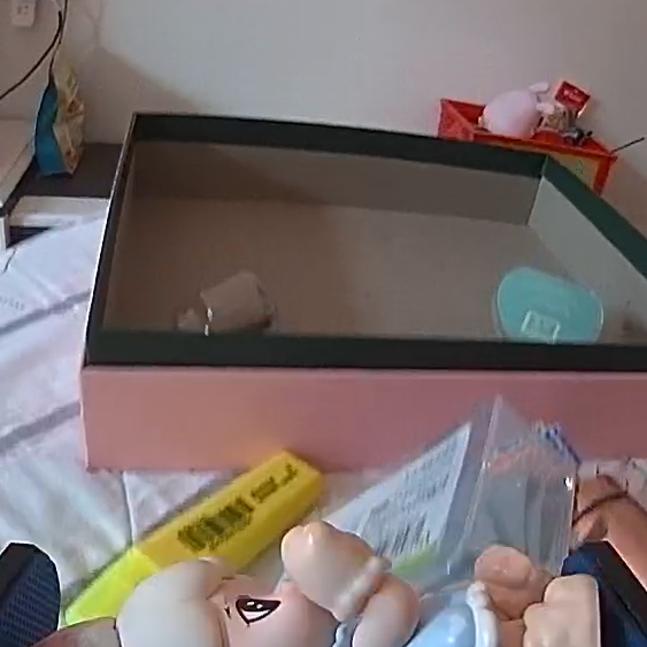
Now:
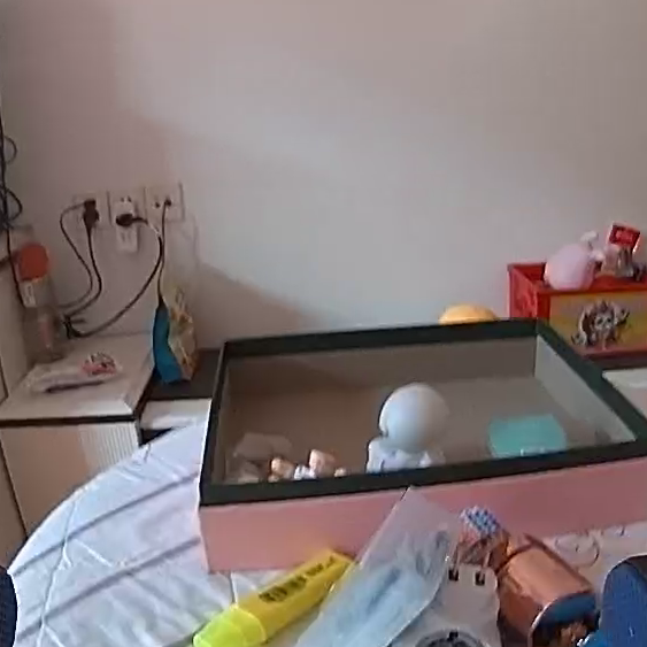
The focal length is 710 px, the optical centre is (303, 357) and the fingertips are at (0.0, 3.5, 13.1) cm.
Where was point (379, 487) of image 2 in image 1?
[357, 364]
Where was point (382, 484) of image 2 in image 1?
[360, 358]
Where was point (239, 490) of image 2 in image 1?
[146, 343]
